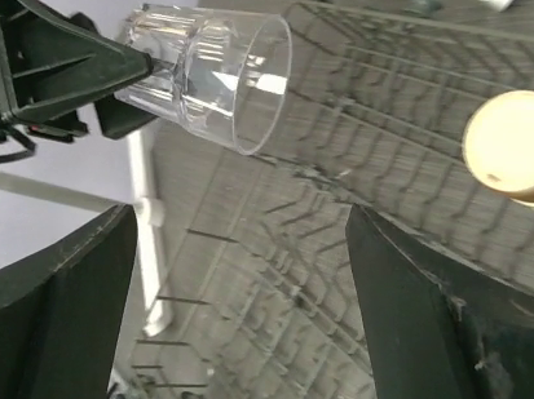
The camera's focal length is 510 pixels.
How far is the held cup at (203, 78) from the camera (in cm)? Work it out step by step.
Physical size ≈ 7.3 cm
Endpoints: (194, 135), (215, 9)
Size in pixels = sqrt((215 - 194)^2 + (135 - 9)^2) = 128 px
Depth = focal length * physical size / size in pixels = 510 * 7.3 / 128 = 29.1 cm
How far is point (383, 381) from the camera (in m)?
0.114
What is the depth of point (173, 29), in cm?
28.7
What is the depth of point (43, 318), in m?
0.084
